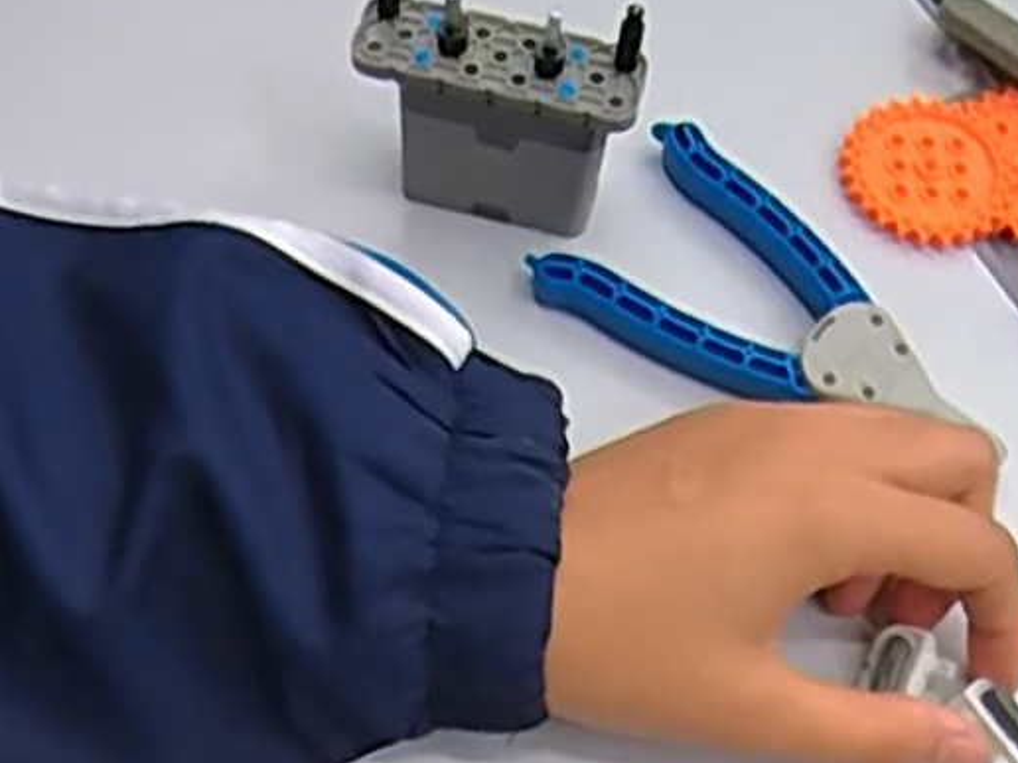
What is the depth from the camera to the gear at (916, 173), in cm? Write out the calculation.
Edges: (838, 175), (996, 175)
Actual span parallel to the image plane ≈ 4.7 cm
Span in pixels = 996 − 838 = 158 px
Focal length ≈ 1370 px
Depth = focal length × actual span / span in pixels = 1370 × 4.7 / 158 = 40.8 cm
